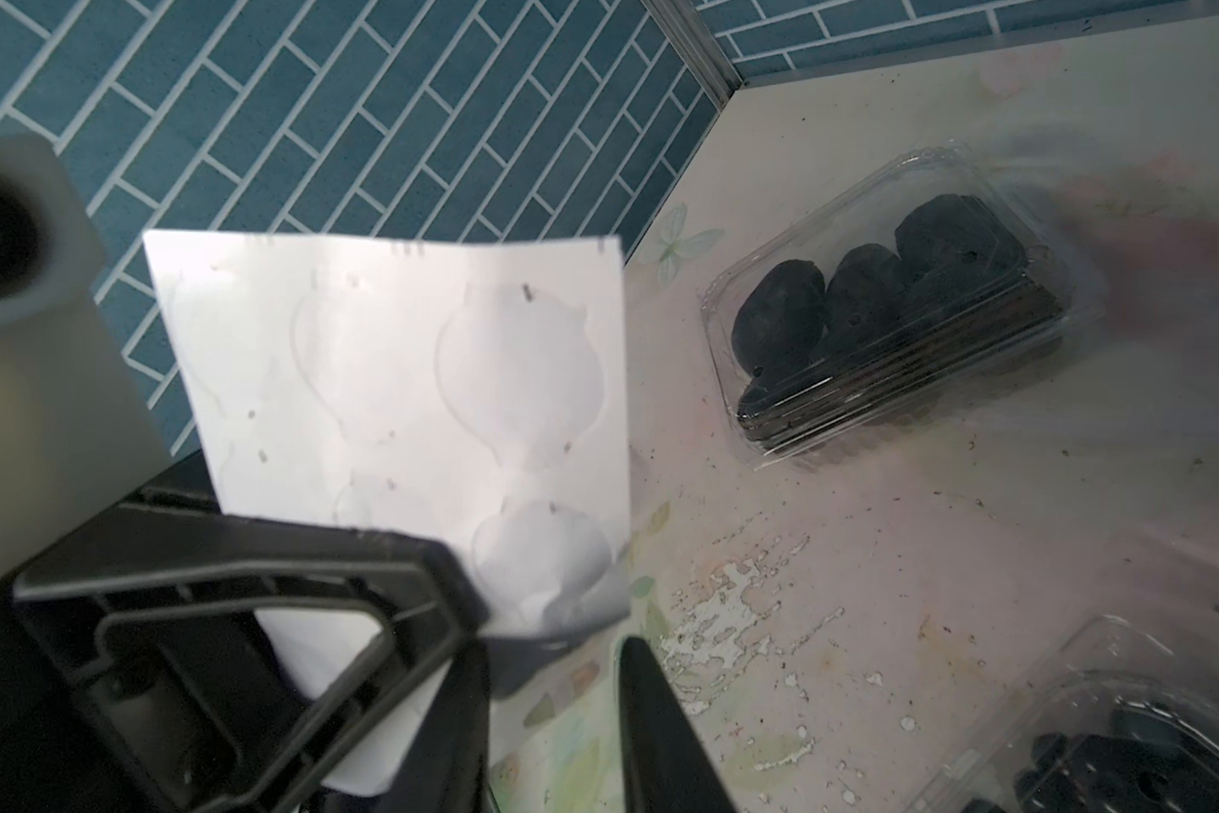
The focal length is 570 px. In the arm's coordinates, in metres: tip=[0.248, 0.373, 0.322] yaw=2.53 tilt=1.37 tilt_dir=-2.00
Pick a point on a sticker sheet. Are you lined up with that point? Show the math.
Sticker sheet: pixel (402, 380)
Going straight down, the gripper lands at: (542, 661)
Error right in the image: about 0.018 m, after correcting for the viewing angle (in raw pixels, the point is left of the landing spot)
Error up in the image: about 0.016 m
Image right, in the arm's axes = (cos(yaw), sin(yaw)) = (cos(2.53), sin(2.53)) = (-0.819, 0.574)
Image up, in the arm's axes = (-sin(yaw), cos(yaw)) = (-0.574, -0.819)
Move = error right * image right + error up * image up = 0.018 * (-0.819, 0.574) + 0.016 * (-0.574, -0.819) = (-0.024, -0.003) m
Target = tip + move = (0.248, 0.373) + (-0.024, -0.003) = (0.224, 0.370) m
Distance to move = sqrt((-0.024)^2 + (-0.003)^2) = 0.024 m
Lined up (within 0.02 m)? 0.024 >= 0.02, so no
